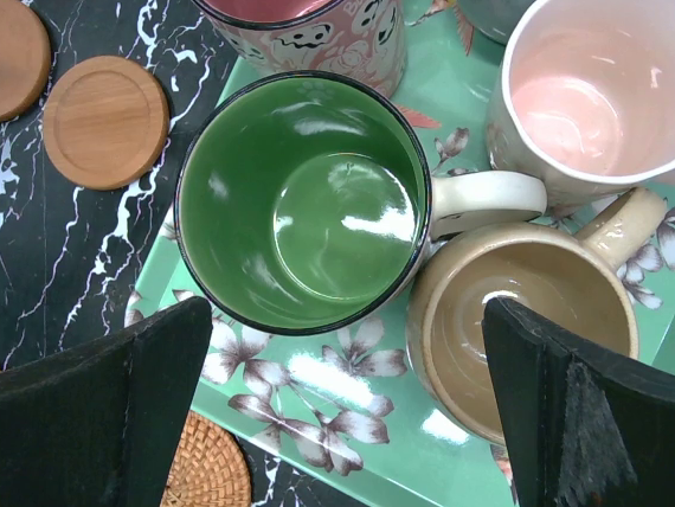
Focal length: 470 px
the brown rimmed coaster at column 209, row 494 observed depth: 289mm
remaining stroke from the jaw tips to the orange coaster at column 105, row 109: 191mm
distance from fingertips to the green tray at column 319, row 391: 152mm
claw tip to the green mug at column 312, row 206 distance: 139mm
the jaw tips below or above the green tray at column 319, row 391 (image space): above
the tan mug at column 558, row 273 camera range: 214mm
